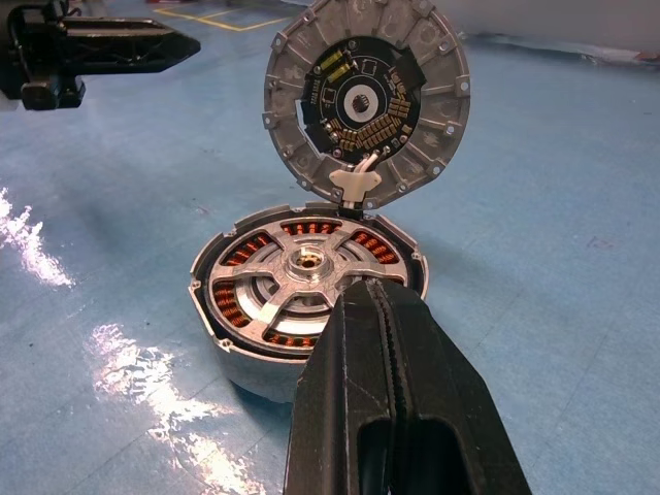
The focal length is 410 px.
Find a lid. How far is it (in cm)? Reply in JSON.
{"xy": [367, 87], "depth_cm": 16.8}
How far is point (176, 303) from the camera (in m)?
0.186
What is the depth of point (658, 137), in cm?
29.0
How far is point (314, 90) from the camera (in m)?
0.176
